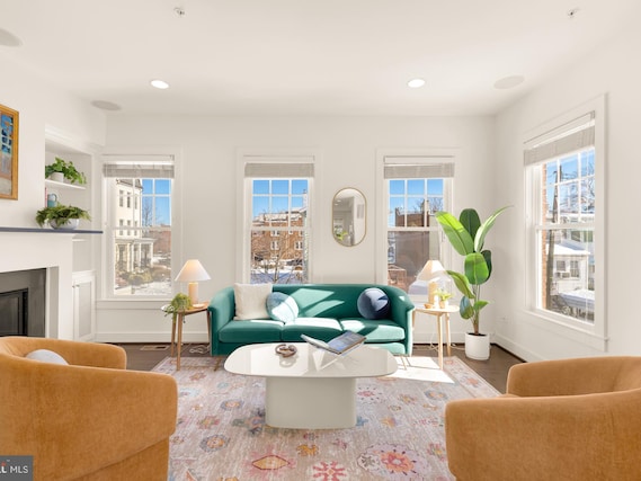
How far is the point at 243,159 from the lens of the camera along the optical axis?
4.36 metres

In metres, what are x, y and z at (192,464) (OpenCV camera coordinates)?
(-0.70, 1.22, 1.99)

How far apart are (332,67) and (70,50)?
2.09m

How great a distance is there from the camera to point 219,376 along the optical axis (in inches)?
129

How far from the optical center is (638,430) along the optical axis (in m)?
1.30

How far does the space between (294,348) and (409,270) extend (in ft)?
7.31

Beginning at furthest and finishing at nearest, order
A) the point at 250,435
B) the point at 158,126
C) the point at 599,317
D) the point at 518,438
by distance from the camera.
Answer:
1. the point at 158,126
2. the point at 599,317
3. the point at 250,435
4. the point at 518,438

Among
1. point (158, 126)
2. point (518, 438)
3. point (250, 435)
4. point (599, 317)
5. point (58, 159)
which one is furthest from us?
point (158, 126)

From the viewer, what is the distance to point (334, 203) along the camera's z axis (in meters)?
4.39

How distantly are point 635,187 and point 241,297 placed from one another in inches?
133

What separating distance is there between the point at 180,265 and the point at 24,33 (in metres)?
2.51

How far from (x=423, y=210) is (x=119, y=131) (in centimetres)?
376

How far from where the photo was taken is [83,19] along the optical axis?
245 centimetres

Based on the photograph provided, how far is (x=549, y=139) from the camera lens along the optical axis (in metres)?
3.46

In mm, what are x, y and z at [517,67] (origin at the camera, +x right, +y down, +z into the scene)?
(1693, -1491, 3177)

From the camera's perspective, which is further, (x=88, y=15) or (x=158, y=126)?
(x=158, y=126)

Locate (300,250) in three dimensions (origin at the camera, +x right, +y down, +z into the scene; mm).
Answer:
(-250, 124, 4489)

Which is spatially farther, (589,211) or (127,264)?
(127,264)

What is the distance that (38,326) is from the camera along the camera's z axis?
331cm

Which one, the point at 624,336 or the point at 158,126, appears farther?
the point at 158,126

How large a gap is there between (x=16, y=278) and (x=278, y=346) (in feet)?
7.51

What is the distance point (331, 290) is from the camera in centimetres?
408

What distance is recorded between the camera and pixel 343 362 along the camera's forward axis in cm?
246
